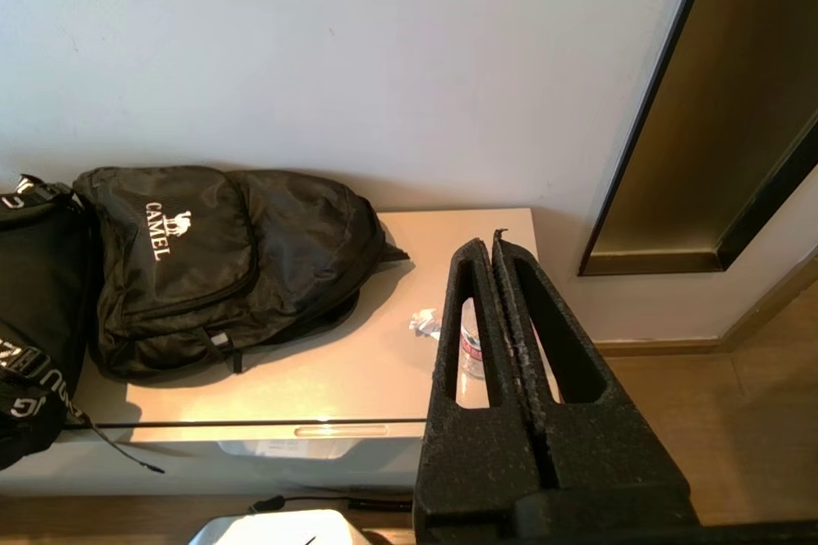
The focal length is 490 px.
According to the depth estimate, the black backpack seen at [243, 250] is 66.2 centimetres from the camera.
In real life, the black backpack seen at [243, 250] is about 39.1 centimetres long.
